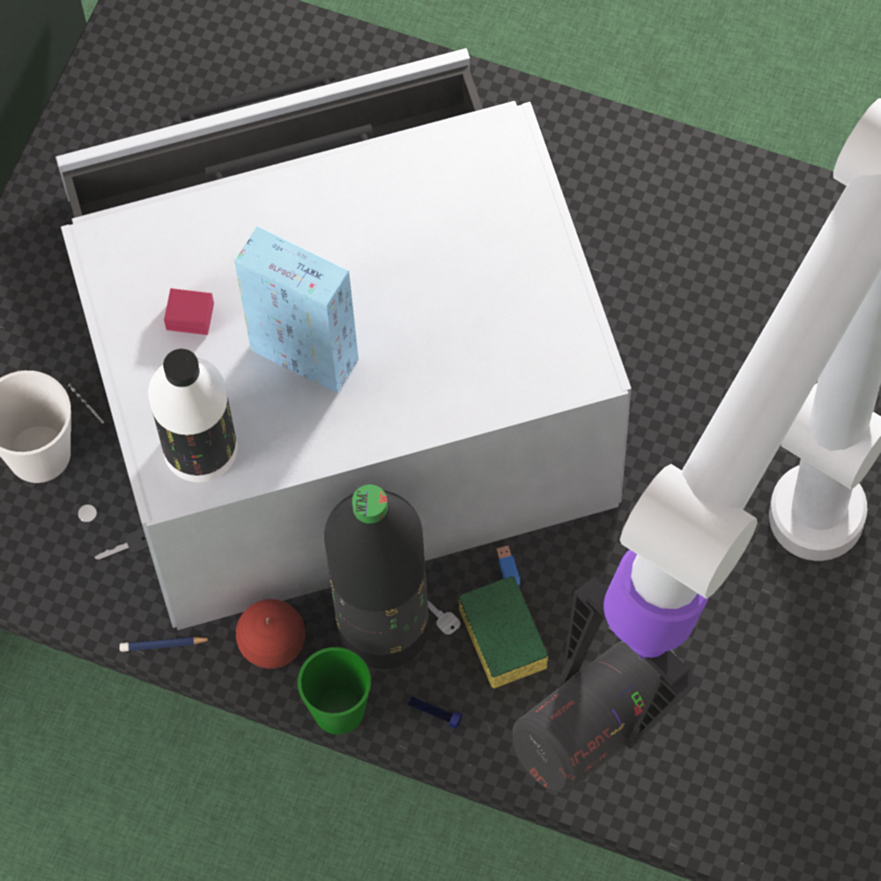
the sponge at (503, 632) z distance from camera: 2.82 m
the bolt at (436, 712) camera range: 2.82 m
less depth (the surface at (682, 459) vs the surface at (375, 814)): The surface at (682, 459)
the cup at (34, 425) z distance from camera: 2.96 m
